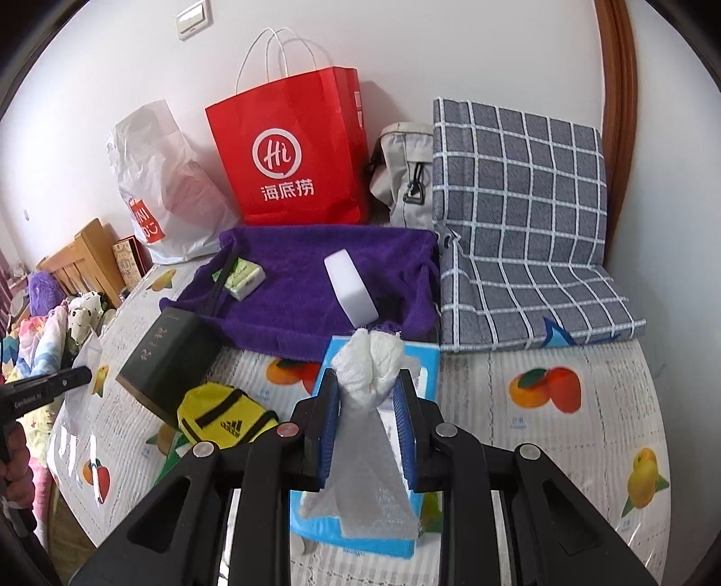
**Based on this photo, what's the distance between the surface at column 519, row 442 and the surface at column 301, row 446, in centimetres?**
Roughly 20.8 cm.

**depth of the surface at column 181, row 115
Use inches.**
Maybe 15.8 in.

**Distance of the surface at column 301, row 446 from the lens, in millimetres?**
It's 71 mm away.

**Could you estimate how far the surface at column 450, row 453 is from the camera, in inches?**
That's 2.5 in.

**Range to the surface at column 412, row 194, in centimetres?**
Close to 38.1 cm.

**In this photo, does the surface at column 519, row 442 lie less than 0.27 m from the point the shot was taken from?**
Yes.

